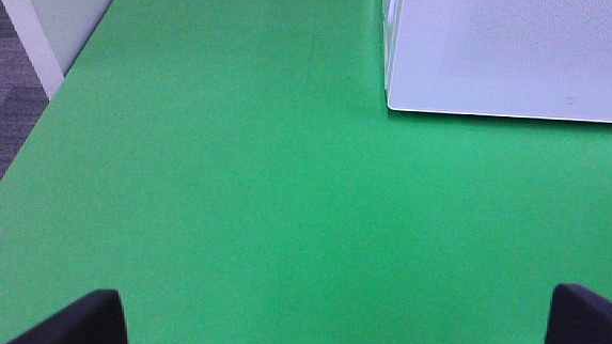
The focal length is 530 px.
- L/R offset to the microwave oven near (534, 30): right 16.9 cm
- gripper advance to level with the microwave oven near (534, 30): 36.1 cm
